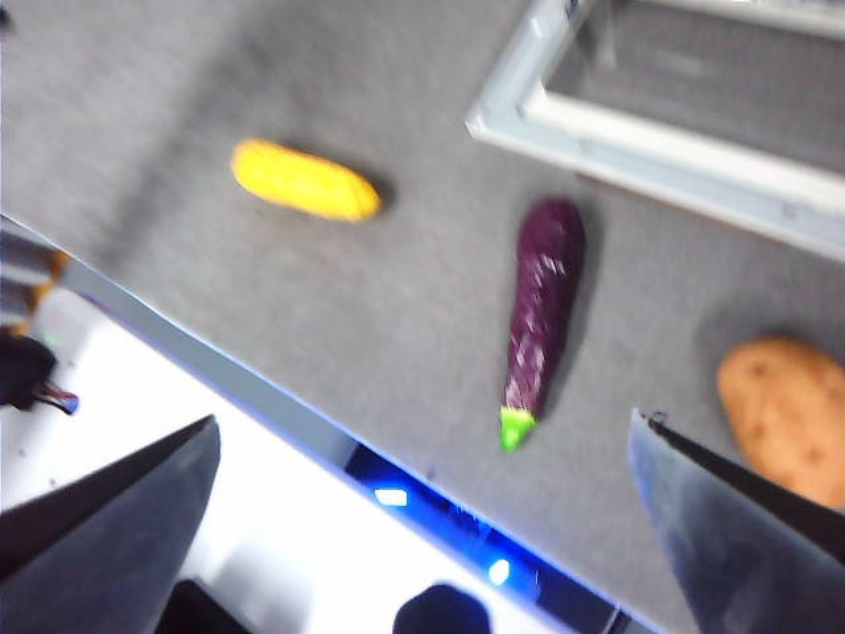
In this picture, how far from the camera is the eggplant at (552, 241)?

37.6 cm.

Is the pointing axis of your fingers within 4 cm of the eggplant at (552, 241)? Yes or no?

No.

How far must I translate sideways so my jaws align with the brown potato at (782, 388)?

Right 17.6 cm.

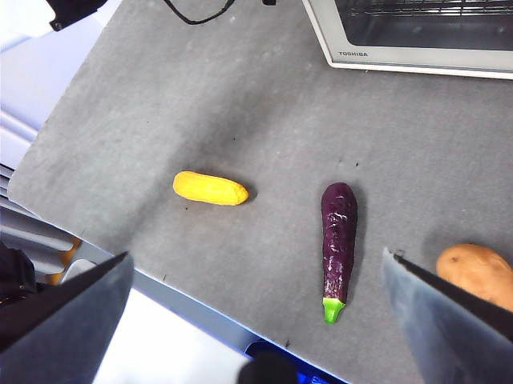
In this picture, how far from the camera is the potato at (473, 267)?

33.9 cm.

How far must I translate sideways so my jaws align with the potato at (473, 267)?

Right 19.7 cm.

